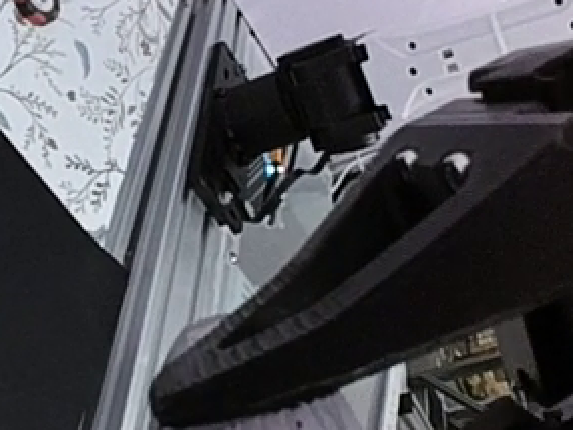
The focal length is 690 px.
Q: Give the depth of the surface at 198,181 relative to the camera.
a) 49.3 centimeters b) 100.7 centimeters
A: a) 49.3 centimeters
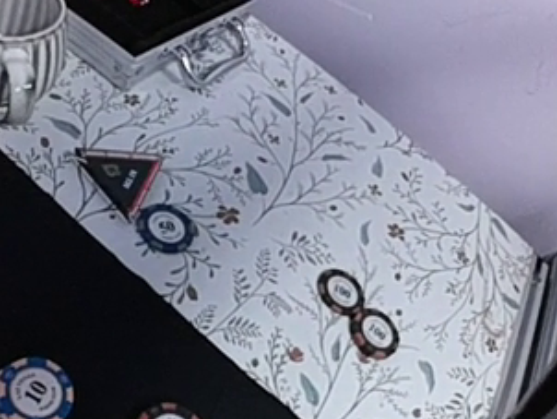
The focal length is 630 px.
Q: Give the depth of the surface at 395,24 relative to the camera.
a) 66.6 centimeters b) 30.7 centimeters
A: a) 66.6 centimeters
